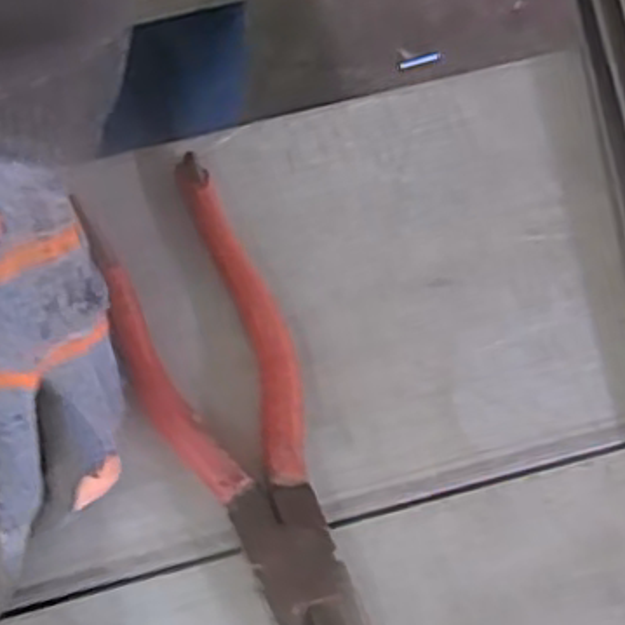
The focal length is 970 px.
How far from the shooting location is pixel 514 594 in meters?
0.32

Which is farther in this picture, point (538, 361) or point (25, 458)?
point (538, 361)

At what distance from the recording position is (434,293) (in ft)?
1.16

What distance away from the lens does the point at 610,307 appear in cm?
35.7

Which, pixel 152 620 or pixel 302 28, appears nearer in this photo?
pixel 152 620

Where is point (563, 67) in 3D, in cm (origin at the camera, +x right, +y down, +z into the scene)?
(9.4, -9.2, 39.0)

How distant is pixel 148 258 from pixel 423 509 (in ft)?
0.42

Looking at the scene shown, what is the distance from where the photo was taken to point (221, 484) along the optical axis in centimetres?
30.7

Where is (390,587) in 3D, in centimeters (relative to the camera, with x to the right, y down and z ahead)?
(2.5, 8.9, 31.2)

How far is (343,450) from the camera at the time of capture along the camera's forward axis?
32.7 centimetres

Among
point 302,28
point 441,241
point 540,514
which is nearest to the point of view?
point 540,514

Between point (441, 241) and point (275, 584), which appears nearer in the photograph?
point (275, 584)

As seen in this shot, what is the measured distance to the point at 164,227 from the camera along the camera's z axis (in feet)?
1.15

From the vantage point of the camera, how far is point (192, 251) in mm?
352

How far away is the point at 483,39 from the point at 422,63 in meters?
0.07

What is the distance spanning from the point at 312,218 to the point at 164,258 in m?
0.06

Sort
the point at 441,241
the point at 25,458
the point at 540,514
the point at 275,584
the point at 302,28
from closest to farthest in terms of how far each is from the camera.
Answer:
the point at 25,458
the point at 275,584
the point at 540,514
the point at 441,241
the point at 302,28

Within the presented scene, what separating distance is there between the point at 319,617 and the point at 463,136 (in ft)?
0.61

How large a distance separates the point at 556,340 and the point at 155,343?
140 millimetres

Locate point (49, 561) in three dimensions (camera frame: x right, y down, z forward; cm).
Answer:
(-8.5, 8.0, 30.4)

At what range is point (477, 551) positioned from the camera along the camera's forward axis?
1.051 ft

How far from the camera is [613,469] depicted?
1.095 ft

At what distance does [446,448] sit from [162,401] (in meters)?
0.10
